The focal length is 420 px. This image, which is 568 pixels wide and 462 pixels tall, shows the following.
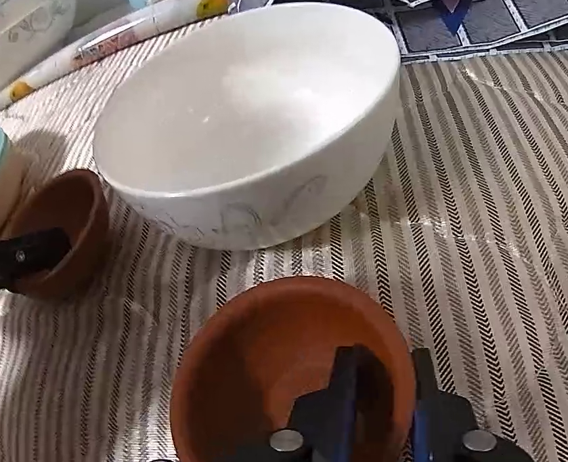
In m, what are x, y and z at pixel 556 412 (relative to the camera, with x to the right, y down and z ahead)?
(0.082, 0.057, 0.100)

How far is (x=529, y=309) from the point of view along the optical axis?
0.407ft

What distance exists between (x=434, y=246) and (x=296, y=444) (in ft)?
0.325

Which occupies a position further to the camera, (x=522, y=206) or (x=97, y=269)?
(x=97, y=269)

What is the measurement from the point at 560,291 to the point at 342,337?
0.082 m

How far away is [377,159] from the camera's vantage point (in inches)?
5.60

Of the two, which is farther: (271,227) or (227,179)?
(227,179)

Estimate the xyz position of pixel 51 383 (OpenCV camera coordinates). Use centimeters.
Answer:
(-11.2, 6.5, 16.3)

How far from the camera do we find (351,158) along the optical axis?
12.3 centimetres

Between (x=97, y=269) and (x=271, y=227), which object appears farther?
(x=97, y=269)

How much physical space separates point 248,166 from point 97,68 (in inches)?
10.92

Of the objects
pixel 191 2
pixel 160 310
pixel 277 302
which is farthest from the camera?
pixel 191 2

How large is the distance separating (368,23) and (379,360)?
0.129m

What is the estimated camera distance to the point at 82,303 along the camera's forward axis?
0.184 m

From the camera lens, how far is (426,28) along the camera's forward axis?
0.227 m

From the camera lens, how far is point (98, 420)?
0.145 metres

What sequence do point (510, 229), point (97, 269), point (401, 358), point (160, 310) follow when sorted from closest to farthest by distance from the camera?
point (401, 358)
point (510, 229)
point (160, 310)
point (97, 269)

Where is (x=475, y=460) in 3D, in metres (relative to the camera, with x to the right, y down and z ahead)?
(0.034, 0.044, 0.064)

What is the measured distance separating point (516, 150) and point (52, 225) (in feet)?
0.783

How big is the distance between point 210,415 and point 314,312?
0.045m

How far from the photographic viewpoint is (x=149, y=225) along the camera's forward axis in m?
0.201

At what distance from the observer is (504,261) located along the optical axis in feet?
0.452

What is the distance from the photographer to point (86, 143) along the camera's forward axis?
0.273m
